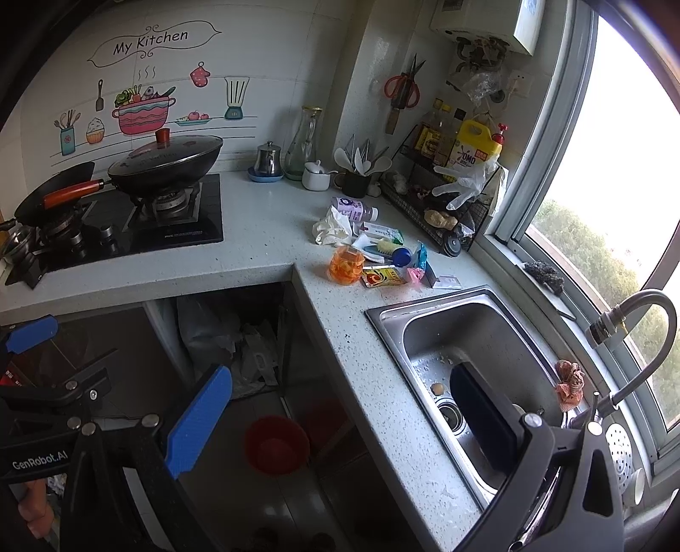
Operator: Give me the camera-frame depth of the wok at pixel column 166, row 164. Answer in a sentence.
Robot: Its depth is about 36.3 cm.
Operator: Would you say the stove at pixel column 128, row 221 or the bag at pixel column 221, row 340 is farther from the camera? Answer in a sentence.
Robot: The bag is further away.
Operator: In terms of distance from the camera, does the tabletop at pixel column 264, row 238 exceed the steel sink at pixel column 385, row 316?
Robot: yes
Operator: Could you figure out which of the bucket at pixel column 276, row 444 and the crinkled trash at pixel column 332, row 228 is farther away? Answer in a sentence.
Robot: My answer is the bucket.
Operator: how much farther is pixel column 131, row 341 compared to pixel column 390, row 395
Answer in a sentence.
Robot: The gap is 12.7 cm.
